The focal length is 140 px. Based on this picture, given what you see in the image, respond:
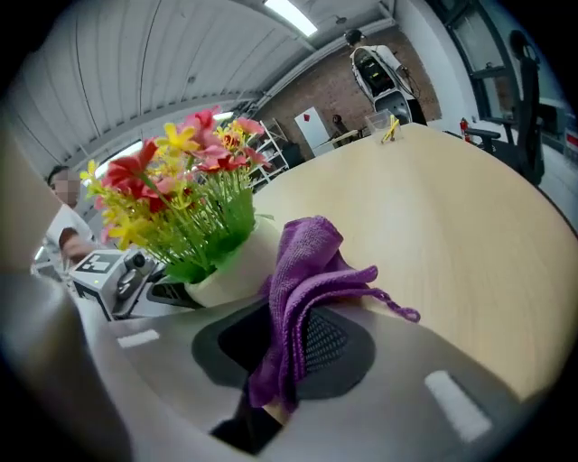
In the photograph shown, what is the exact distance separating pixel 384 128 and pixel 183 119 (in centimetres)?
386.0

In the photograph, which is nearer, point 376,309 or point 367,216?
point 376,309

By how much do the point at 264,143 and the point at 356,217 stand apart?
4774 millimetres

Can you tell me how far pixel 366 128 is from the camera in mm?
2474

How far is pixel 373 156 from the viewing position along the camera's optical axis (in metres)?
0.349

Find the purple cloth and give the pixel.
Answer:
(307, 272)

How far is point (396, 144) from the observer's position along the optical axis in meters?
0.320

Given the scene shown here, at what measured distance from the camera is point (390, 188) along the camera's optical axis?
0.192 meters

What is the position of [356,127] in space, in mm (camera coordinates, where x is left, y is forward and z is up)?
(-1767, 2699, 2524)

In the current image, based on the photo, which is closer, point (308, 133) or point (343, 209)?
point (343, 209)

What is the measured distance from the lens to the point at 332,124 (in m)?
2.939

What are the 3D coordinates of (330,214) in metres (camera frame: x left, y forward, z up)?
(-0.083, 0.237, 0.027)

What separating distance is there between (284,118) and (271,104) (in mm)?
652

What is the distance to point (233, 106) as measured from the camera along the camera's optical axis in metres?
3.026

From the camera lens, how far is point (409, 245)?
4.27 inches

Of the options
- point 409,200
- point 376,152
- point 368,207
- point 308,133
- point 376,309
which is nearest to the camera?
point 376,309

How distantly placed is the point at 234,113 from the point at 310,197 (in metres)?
4.830

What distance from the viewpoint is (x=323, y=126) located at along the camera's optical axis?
260.7 centimetres
